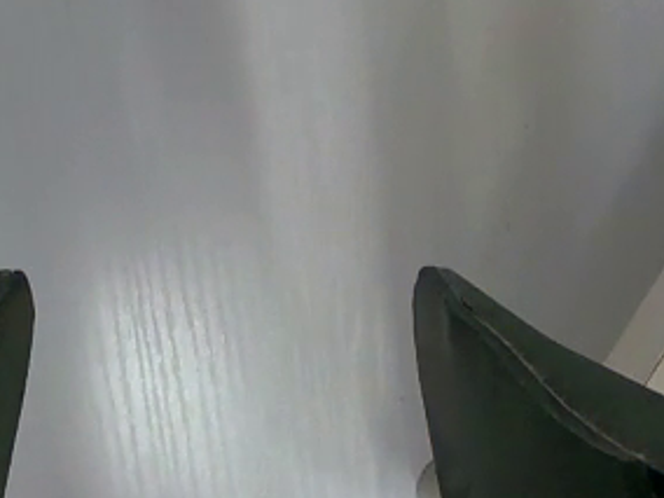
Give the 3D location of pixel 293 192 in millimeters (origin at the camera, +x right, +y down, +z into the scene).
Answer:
(-11, -15, 249)

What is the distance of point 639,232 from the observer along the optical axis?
28.5 centimetres

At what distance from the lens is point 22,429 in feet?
0.791

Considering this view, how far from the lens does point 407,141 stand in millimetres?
256

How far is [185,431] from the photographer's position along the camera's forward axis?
0.256 meters

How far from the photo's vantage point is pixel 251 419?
261 mm

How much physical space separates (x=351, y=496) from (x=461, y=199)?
92 millimetres

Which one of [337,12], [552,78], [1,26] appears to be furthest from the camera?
[552,78]

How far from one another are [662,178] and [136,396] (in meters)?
0.166

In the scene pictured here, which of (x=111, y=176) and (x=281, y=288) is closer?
(x=111, y=176)

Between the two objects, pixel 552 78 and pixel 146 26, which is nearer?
pixel 146 26

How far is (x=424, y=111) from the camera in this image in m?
0.255

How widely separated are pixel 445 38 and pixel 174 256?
0.095m

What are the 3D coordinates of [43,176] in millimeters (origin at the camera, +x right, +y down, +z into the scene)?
(-74, -18, 227)

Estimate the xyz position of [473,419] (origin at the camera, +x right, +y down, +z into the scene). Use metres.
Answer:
(0.017, 0.021, 0.118)

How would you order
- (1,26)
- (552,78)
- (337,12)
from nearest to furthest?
(1,26) → (337,12) → (552,78)

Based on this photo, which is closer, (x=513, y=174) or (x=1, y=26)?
(x=1, y=26)

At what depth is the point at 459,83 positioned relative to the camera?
10.10 inches

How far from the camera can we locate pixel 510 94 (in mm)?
262

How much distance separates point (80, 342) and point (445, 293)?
136 mm

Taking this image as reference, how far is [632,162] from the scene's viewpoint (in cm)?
27.9

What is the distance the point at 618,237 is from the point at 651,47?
0.184ft

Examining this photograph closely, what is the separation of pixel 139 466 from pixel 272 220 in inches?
3.06
